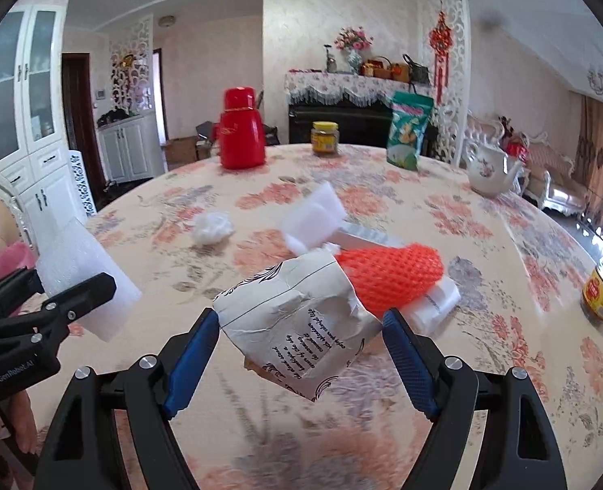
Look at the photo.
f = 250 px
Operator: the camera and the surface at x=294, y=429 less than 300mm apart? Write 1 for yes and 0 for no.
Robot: 1
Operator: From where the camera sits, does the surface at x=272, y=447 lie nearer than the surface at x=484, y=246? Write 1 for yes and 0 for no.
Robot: 1
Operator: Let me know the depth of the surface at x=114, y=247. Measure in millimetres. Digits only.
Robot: 348
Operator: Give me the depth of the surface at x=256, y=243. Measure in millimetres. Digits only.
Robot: 363
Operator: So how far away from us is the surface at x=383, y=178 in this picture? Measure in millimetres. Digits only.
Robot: 612
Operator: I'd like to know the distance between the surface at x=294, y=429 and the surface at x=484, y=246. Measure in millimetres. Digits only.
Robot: 414
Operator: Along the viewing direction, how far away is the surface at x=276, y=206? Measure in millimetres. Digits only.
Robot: 465
